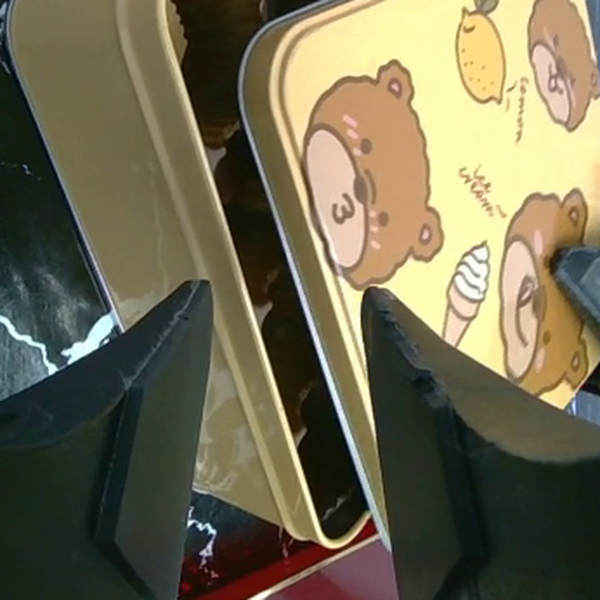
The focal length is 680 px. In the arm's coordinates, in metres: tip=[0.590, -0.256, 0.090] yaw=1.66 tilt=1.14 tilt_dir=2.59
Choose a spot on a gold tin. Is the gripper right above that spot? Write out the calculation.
Gold tin: at (129, 35)
Going straight down, the gripper lands at: (126, 274)
Gap right in the image ≈ -0.030 m
Gap up in the image ≈ 0.055 m
Image right, in the arm's axes = (cos(yaw), sin(yaw)) = (cos(1.66), sin(1.66)) = (-0.089, 0.996)
Image up, in the arm's axes = (-sin(yaw), cos(yaw)) = (-0.996, -0.089)
Move = gap right · image right + gap up · image up = -0.030 · (-0.089, 0.996) + 0.055 · (-0.996, -0.089) = (-0.052, -0.035) m
Goal = tip + move = (0.590, -0.256) + (-0.052, -0.035) = (0.538, -0.291) m
Distance to move = √((-0.052)² + (-0.035)²) = 0.063 m
Lined up (within 0.02 m)? 0.063 ≥ 0.02, so no
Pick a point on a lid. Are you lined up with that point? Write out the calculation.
Lid: at (425, 117)
Going straight down, the gripper lands at: (126, 274)
Gap right in the image ≈ 0.062 m
Gap up in the image ≈ 0.045 m
Image right, in the arm's axes = (cos(yaw), sin(yaw)) = (cos(1.66), sin(1.66)) = (-0.089, 0.996)
Image up, in the arm's axes = (-sin(yaw), cos(yaw)) = (-0.996, -0.089)
Move = gap right · image right + gap up · image up = 0.062 · (-0.089, 0.996) + 0.045 · (-0.996, -0.089) = (-0.050, 0.058) m
Goal = tip + move = (0.590, -0.256) + (-0.050, 0.058) = (0.540, -0.198) m
Distance to move = √((-0.050)² + 0.058²) = 0.077 m
Lined up (within 0.02 m)? 0.077 ≥ 0.02, so no
